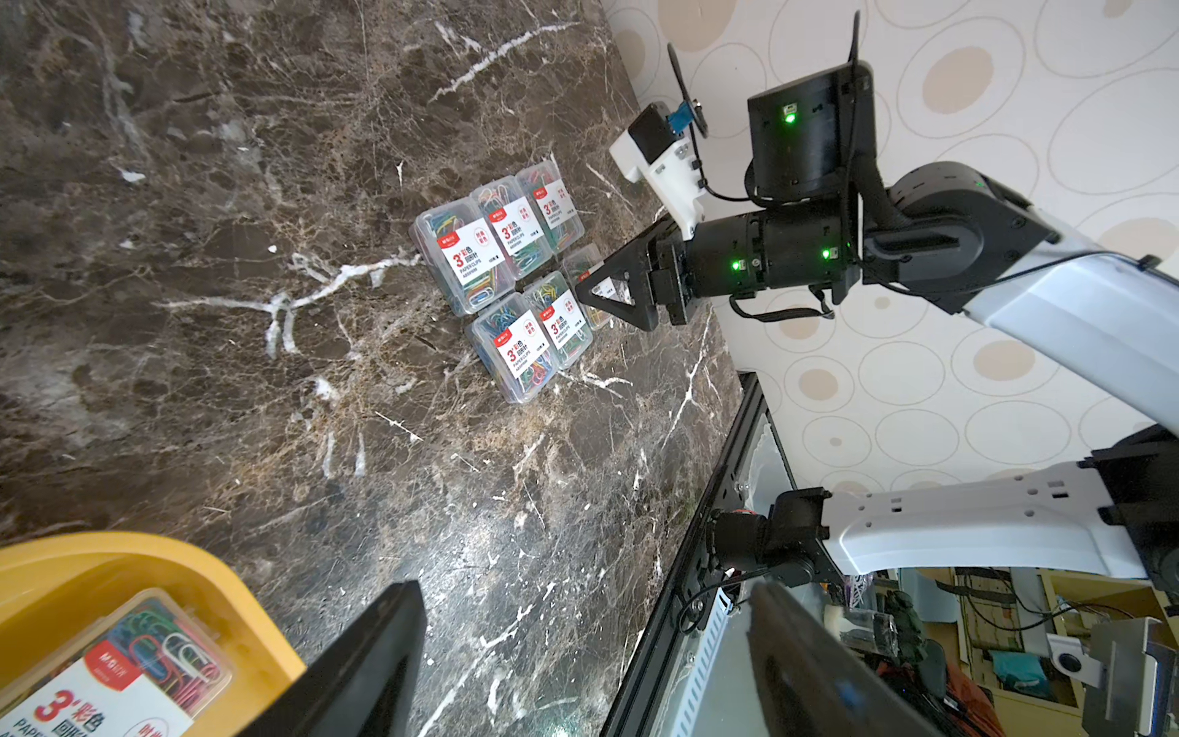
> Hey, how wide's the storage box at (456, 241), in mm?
54 mm.
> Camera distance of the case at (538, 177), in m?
0.359 m.
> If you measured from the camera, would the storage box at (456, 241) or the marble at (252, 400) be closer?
The marble.
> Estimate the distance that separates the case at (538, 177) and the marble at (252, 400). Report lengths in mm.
261 mm.
